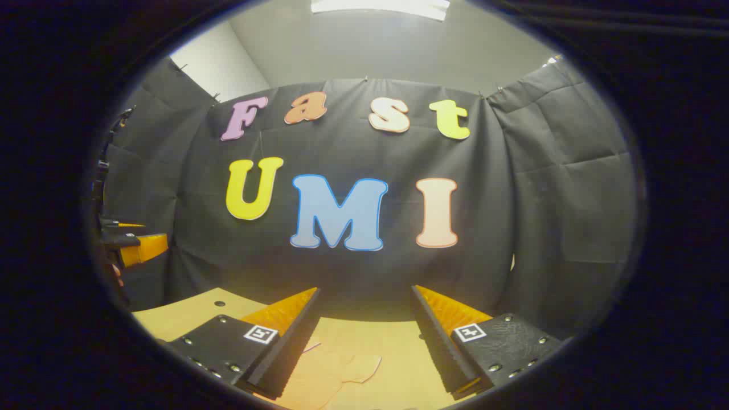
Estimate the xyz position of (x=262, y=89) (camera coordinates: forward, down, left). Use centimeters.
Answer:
(91.6, -104.9, 78.3)

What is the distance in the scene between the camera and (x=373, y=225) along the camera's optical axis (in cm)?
68.0

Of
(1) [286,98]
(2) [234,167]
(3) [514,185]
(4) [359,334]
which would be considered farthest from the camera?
(1) [286,98]

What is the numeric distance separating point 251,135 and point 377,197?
2.574 feet

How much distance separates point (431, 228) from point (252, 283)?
828mm

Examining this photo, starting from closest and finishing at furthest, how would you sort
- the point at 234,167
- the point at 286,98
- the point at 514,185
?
the point at 514,185
the point at 234,167
the point at 286,98

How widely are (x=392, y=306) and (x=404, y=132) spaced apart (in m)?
0.859

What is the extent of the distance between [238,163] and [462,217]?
1087 mm

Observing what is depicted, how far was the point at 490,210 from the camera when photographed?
645 millimetres

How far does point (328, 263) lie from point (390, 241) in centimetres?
26.0

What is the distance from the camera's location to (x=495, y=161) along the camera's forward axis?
2.221ft

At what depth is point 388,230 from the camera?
0.683 meters

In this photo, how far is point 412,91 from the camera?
0.830 metres

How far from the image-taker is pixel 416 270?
2.154 feet

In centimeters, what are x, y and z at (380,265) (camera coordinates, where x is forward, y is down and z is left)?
(66.2, 23.5, -6.0)

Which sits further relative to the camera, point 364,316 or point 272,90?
point 272,90

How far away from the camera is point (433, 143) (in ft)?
2.443

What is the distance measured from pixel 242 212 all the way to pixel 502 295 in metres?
1.234

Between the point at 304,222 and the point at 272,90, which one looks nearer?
the point at 304,222

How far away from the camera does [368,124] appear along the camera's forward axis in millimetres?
769

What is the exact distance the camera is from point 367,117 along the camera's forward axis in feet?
2.563

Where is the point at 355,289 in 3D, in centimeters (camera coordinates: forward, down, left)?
(65.2, 35.2, 3.7)

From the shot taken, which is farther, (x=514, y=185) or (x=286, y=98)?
(x=286, y=98)
